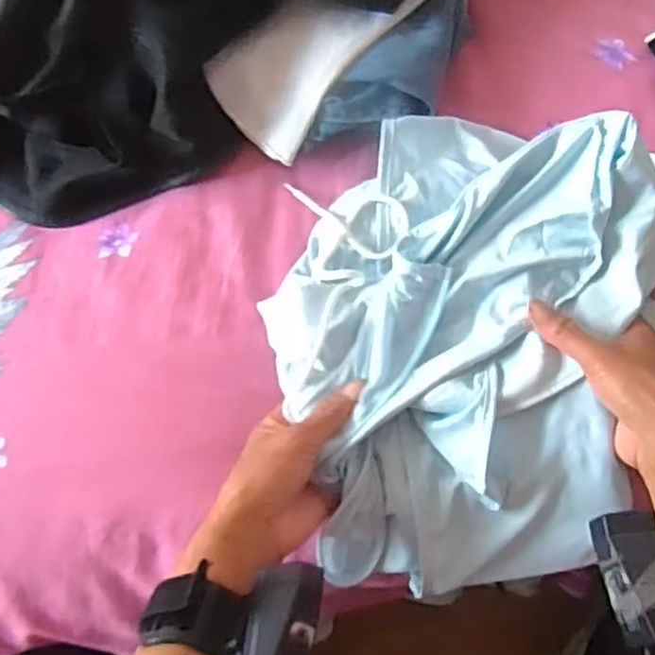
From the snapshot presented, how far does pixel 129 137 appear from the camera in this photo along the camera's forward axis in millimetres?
568

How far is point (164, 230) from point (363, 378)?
0.198m

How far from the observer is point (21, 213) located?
0.603 metres

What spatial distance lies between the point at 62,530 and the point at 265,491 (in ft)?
0.546

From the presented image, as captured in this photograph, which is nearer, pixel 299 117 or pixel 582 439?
pixel 582 439

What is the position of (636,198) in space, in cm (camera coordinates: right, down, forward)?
(20.1, -8.4, 44.3)

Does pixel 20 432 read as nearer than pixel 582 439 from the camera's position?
No

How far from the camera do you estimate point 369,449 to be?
1.583ft

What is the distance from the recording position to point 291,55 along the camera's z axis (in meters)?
0.566

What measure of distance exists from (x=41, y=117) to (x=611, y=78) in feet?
1.432

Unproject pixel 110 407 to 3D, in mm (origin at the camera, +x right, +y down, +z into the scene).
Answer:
(-142, 56, 537)

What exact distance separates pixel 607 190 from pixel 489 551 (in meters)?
0.249

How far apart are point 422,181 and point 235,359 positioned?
0.185 metres

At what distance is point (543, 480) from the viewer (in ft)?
1.488

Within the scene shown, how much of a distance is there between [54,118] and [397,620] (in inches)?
27.68

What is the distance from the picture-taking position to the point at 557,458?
45.1cm

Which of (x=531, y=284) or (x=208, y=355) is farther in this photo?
(x=208, y=355)

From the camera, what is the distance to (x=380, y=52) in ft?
1.801

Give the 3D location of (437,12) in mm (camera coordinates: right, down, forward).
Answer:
(90, -246, 570)

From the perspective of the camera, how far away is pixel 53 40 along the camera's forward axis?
1.804 ft

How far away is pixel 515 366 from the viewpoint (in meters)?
0.463
